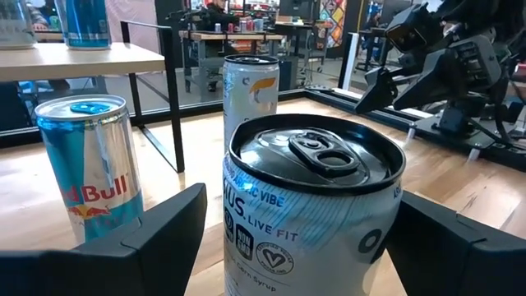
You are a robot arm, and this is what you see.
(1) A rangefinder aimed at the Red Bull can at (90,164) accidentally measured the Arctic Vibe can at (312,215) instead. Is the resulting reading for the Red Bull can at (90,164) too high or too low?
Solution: Too low
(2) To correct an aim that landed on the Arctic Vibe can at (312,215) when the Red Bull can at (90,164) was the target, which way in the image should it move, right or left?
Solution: Left
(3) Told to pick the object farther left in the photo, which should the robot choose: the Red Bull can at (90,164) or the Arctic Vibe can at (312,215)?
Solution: The Red Bull can
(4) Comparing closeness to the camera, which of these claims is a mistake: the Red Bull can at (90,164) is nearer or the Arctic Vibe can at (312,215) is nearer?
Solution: The Red Bull can is nearer
